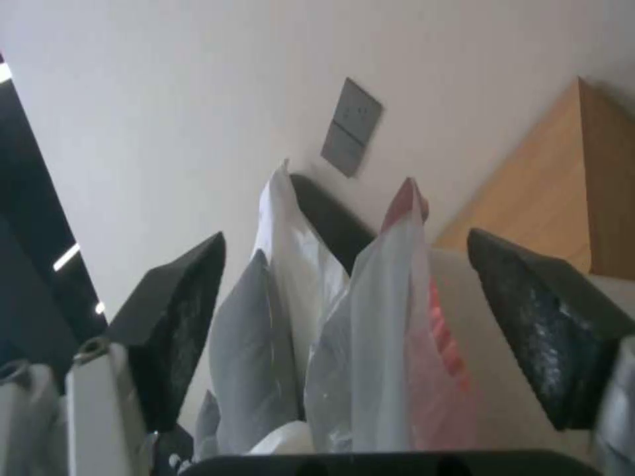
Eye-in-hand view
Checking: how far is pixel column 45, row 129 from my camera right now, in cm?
151.3
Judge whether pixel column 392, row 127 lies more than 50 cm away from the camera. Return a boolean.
True
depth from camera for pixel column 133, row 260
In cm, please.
177.2
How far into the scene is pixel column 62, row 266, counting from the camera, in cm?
430.1
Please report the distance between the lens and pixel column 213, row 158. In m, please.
1.028
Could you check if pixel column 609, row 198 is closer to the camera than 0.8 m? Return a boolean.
True
